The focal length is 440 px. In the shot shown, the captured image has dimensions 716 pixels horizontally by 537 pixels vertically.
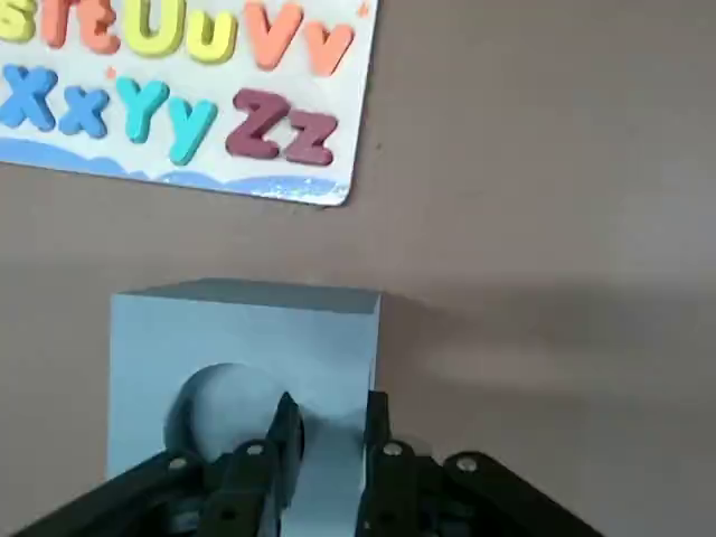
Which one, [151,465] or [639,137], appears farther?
[639,137]

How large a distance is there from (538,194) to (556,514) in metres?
0.163

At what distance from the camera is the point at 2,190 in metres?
0.245

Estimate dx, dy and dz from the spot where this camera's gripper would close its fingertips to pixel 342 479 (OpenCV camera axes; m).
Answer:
(0.002, 0.020, -0.007)

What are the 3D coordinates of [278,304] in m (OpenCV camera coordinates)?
(-0.029, 0.011, 0.153)

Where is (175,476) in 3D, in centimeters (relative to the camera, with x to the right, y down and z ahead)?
(-4.2, 4.6, 9.9)

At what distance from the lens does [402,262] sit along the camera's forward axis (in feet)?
0.731

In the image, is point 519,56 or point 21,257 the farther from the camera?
point 21,257

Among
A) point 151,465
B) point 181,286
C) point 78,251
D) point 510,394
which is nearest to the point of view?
point 151,465

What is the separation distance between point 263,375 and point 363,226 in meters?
0.098

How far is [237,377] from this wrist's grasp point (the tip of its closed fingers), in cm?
3.9

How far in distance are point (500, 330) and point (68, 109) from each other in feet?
0.845

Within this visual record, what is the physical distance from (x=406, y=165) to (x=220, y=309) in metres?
0.121

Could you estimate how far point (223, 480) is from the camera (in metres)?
0.097

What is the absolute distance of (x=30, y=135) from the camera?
0.238 meters

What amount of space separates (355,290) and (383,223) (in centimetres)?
3.7

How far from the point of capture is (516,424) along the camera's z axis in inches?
8.68

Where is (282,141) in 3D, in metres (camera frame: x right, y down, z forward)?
(-0.040, -0.068, 0.222)

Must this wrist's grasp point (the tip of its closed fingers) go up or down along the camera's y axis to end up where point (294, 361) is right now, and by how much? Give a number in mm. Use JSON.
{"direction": "up", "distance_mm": 21}

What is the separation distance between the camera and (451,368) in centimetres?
22.3

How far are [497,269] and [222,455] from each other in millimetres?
157

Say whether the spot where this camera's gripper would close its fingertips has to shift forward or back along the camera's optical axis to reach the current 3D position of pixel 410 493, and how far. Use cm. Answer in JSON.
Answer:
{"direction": "back", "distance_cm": 6.9}

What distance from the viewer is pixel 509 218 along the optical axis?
0.216 meters

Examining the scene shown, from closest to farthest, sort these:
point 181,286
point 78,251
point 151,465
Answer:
point 151,465 < point 181,286 < point 78,251

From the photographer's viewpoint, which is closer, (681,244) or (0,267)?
(681,244)

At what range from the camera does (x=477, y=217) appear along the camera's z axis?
0.218m

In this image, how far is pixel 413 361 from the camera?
225 millimetres
